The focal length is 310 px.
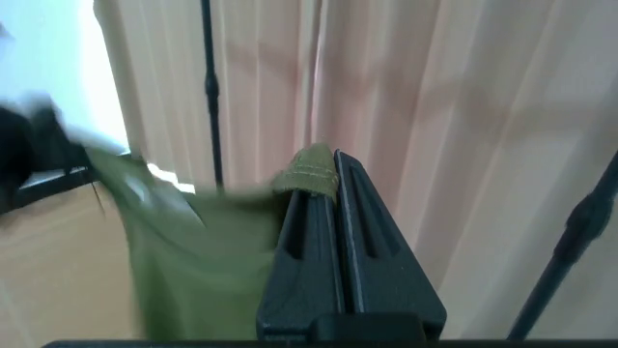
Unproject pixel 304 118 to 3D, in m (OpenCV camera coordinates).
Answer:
(-0.003, -0.166, 0.919)

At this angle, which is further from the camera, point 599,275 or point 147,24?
point 147,24

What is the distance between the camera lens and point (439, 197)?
31.40 inches

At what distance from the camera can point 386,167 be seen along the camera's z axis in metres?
0.826

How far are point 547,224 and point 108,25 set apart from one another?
155.0 cm

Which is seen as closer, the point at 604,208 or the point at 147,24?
the point at 604,208

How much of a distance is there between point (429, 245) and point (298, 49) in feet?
2.102

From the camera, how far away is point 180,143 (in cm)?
131.5

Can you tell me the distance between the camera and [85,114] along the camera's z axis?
165.3cm

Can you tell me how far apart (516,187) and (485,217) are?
10.6 centimetres

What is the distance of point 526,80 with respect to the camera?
1.938 feet

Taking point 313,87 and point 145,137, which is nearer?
point 313,87

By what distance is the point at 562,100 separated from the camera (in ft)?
1.901

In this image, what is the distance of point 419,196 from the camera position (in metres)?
0.833

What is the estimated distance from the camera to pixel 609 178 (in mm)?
339

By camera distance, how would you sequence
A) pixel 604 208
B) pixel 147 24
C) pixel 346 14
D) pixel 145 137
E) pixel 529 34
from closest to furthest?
pixel 604 208, pixel 529 34, pixel 346 14, pixel 147 24, pixel 145 137

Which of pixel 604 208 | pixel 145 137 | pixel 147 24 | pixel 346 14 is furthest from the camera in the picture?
pixel 145 137

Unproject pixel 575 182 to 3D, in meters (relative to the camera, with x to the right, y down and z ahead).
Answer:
(0.548, 0.014, 0.627)

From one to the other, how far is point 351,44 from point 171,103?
79.7 centimetres

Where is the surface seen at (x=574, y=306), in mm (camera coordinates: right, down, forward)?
(641, 314, 740)

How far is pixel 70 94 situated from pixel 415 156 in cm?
174.6

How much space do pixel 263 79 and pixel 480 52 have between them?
546mm

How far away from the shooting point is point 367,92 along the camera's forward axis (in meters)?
0.779
